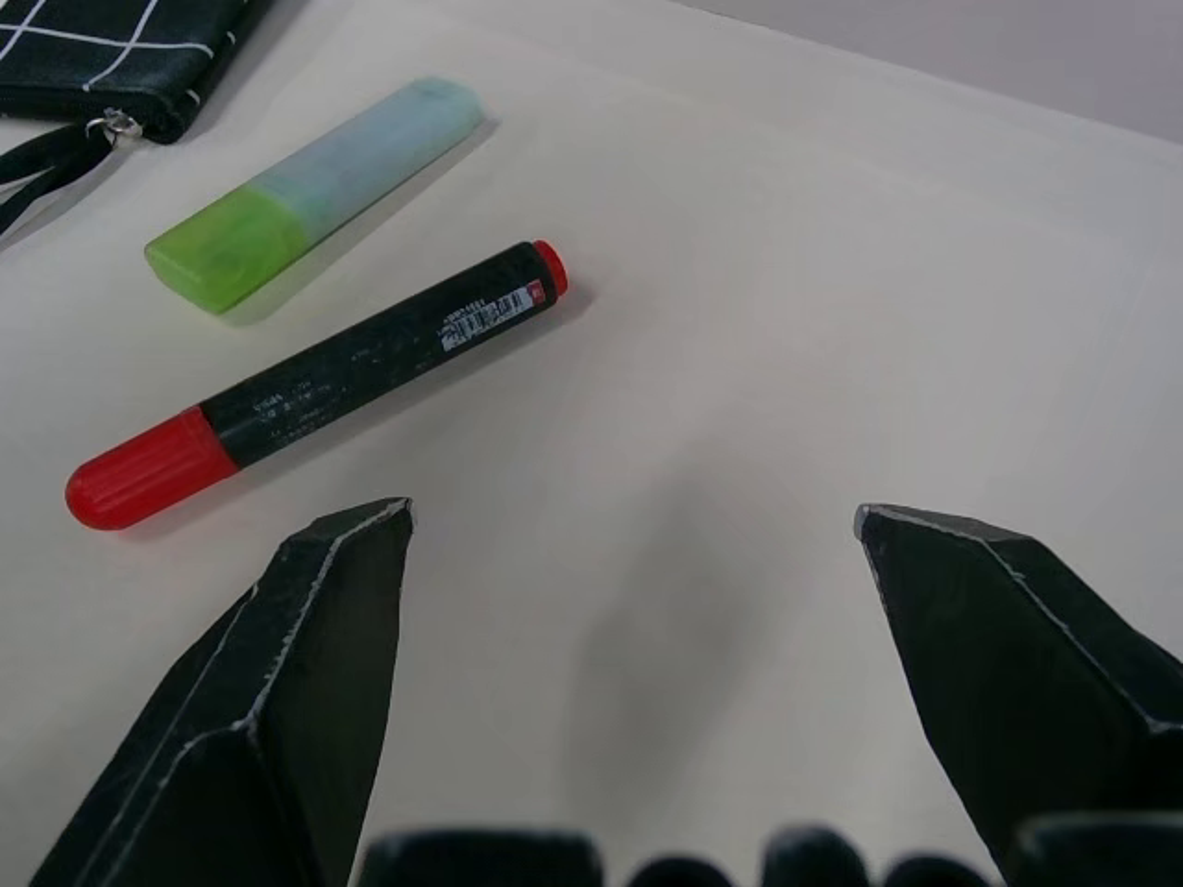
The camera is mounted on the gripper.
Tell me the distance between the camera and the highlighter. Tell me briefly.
22.3 cm or so.

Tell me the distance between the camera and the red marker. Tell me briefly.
18.0 cm or so.

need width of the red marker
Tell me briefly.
Something like 1.8 cm.

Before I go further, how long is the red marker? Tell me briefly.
Approximately 13.5 cm.

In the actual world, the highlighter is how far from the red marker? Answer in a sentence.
My estimate is 7.8 cm.

